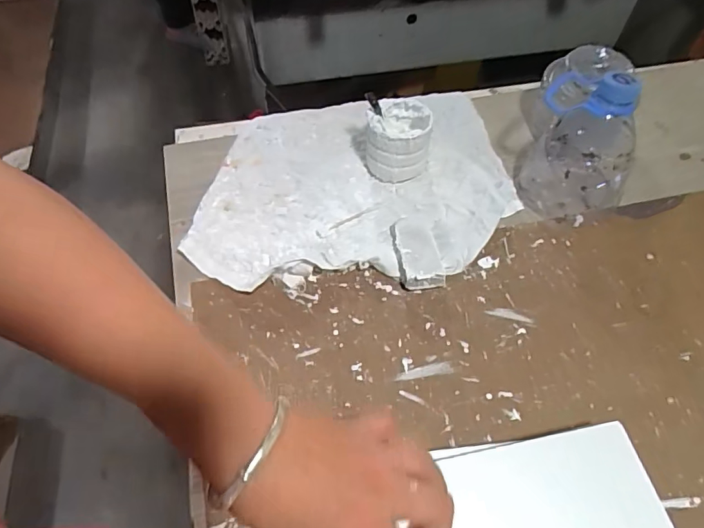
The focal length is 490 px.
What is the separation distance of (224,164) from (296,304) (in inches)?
7.42

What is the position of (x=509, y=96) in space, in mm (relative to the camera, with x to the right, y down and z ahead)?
(195, -208, 612)

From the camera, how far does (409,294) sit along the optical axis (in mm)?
441

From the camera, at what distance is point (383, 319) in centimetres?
42.7

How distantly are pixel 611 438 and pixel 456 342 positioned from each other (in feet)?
0.43

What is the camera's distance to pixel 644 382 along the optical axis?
1.324 feet

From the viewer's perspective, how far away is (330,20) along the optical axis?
1431mm

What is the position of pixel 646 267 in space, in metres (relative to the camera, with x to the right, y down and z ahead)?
(0.277, 0.003, 0.463)

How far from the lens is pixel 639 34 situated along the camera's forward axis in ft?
4.70

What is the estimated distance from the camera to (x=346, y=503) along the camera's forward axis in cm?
24.9

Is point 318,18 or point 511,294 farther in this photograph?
point 318,18

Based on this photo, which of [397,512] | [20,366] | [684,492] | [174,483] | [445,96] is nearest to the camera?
[397,512]

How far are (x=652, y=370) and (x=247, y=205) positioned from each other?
39.3 cm

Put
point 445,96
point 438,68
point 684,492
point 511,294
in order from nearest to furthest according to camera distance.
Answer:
point 684,492 < point 511,294 < point 445,96 < point 438,68

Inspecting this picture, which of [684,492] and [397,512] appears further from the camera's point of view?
[684,492]

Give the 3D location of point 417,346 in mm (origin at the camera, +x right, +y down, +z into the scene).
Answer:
(55, 69, 413)

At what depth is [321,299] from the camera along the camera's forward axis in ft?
1.43

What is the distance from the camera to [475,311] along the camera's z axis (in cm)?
43.2

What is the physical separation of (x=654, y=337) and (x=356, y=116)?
1.239 ft

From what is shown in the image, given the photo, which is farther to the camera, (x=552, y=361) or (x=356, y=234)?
(x=356, y=234)

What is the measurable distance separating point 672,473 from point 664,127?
38.8 cm

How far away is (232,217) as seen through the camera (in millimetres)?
484

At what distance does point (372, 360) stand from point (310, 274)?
0.316 ft
